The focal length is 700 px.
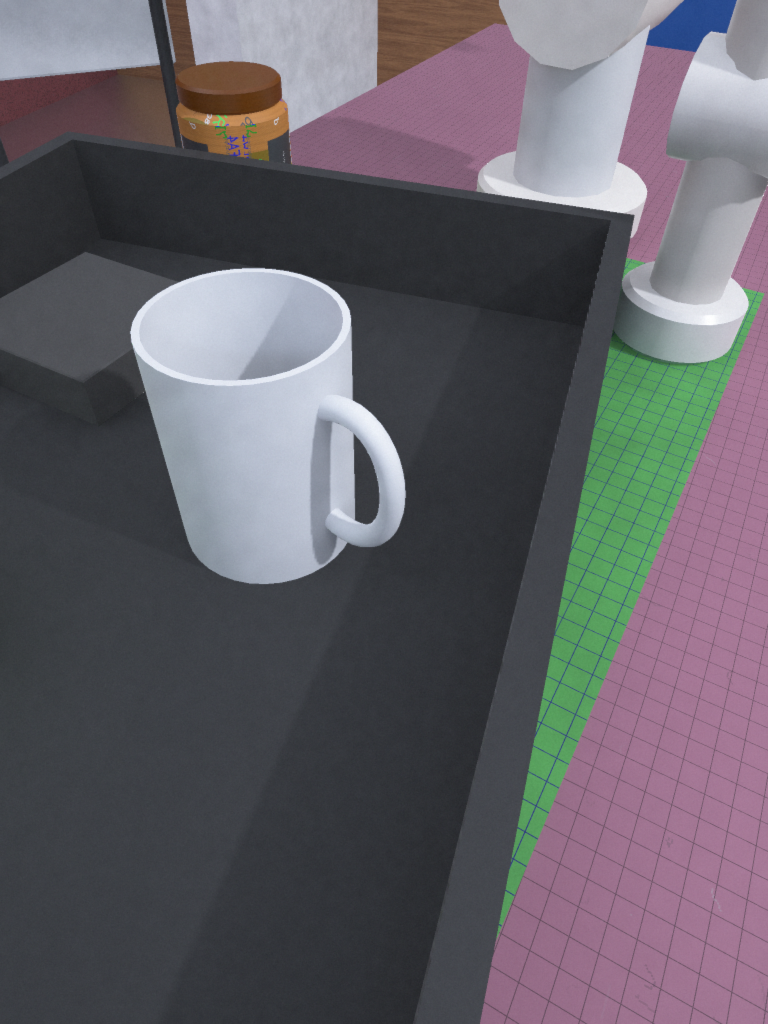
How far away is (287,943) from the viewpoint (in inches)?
8.59

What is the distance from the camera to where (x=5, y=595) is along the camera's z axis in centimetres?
30.8

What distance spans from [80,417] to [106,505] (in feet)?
0.243

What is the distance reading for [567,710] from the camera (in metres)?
0.278

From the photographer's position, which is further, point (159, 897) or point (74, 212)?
point (74, 212)

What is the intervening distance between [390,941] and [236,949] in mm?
48

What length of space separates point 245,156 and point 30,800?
1.381 feet

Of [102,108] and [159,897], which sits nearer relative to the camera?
[159,897]

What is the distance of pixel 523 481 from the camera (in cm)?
36.4

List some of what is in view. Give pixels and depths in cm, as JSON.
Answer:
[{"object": "mug", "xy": [264, 433], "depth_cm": 25.3}]

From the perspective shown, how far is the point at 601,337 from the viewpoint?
1.076 feet

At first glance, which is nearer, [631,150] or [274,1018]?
[274,1018]

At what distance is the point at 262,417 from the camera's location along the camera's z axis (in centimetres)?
24.8

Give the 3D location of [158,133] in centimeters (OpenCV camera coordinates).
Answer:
(-100.2, -168.2, 310.0)

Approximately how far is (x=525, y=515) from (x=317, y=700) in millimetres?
140

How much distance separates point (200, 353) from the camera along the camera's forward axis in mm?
306

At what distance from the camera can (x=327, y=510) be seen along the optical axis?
300mm

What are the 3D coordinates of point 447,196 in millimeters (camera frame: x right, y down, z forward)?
(40, -198, 437)
